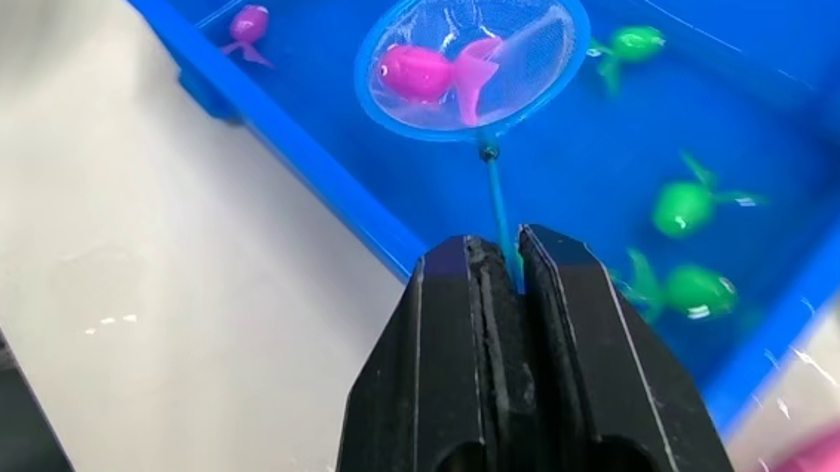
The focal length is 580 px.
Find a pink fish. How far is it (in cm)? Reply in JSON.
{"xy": [250, 24], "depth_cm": 29.4}
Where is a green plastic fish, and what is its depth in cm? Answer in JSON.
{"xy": [635, 45], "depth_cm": 26.2}
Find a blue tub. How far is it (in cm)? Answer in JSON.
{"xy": [790, 82], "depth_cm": 24.0}
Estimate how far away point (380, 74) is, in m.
0.189
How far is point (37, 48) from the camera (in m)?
0.338
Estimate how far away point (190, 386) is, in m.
0.234
